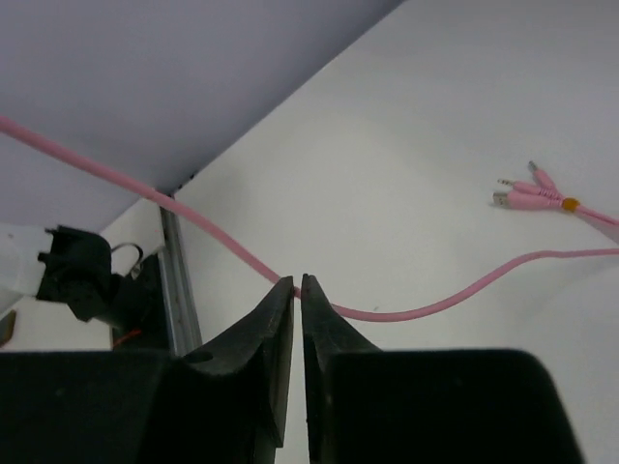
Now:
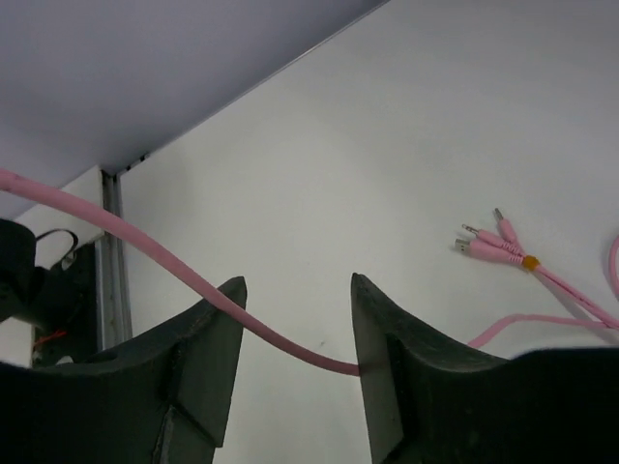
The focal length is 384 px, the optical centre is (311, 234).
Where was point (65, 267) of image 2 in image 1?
[134, 276]
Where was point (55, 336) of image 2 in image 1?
[132, 335]
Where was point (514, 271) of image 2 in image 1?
[555, 215]
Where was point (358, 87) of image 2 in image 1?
[383, 80]
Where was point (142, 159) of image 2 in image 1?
[192, 177]
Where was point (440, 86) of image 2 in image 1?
[462, 64]
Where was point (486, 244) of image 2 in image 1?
[523, 193]
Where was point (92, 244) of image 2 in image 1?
[155, 255]
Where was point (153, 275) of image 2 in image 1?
[212, 273]
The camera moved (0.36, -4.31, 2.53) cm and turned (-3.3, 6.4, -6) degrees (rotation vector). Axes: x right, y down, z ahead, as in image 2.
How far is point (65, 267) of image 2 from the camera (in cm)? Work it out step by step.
In image 1: (134, 276)
Lens distortion: small
With the camera's turn undone = (134, 276) rotated by (3.3, -6.4, 6) degrees = (77, 234)
Parallax in y = 234 − 267 = -33 px
Pixels from centre = 234 − 234 = 0 px
Depth = (focal length × move down − pixels from centre × move ahead) ÷ parallax = (384 × (-4.31) − 0 × 2.53) ÷ (-33) = (-1655.04 − 0) ÷ (-33) = -1655.04 ÷ (-33) = 50.2 cm
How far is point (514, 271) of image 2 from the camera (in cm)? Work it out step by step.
In image 1: (555, 215)
Lens distortion: small
With the camera's turn undone = (555, 215) rotated by (3.3, -6.4, 6) degrees = (501, 217)
Parallax in y = 217 − 271 = -54 px
Pixels from centre = 217 − 234 = -17 px
Depth = (focal length × move down − pixels from centre × move ahead) ÷ parallax = (384 × (-4.31) − (-17) × 2.53) ÷ (-54) = (-1655.04 − (-43.01)) ÷ (-54) = -1612.03 ÷ (-54) = 29.9 cm
